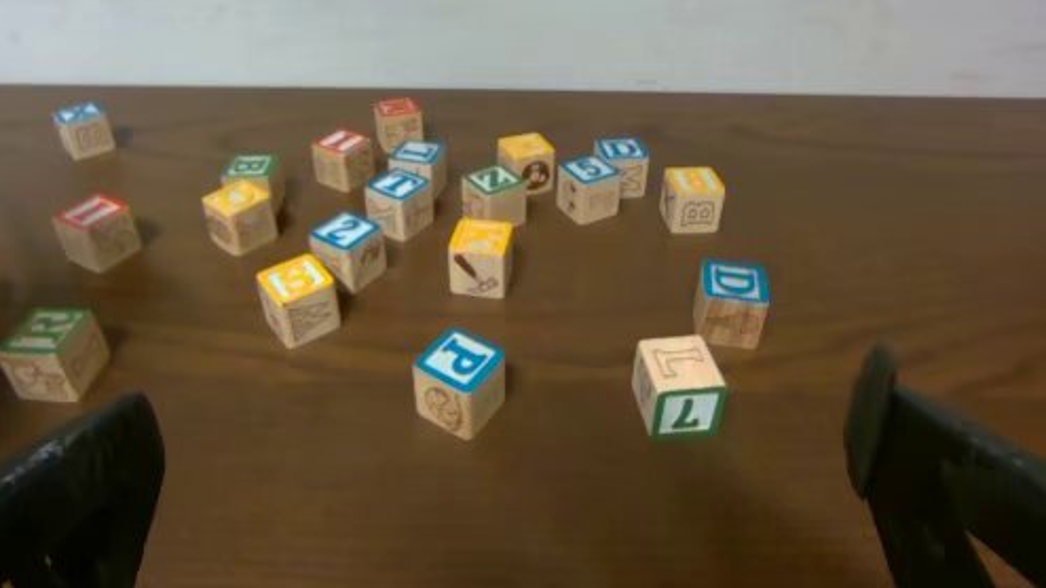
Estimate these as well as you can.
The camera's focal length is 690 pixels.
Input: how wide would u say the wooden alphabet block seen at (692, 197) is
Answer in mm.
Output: 36 mm
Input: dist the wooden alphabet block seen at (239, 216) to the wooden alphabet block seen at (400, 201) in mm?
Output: 92 mm
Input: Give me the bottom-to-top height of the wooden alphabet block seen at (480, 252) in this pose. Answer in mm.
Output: 33 mm
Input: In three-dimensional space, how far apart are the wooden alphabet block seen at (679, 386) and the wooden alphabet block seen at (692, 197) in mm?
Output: 158 mm
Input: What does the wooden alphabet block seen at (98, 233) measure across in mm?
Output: 42 mm
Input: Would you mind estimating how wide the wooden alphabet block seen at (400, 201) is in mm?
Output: 39 mm
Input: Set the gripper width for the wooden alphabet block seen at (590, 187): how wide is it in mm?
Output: 38 mm
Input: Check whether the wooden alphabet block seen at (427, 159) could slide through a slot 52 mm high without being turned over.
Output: yes
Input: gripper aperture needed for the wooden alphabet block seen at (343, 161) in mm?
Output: 40 mm
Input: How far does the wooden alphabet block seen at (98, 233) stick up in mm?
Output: 33 mm
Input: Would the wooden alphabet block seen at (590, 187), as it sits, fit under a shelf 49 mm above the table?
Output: yes
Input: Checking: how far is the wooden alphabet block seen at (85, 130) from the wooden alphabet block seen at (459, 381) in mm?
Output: 384 mm
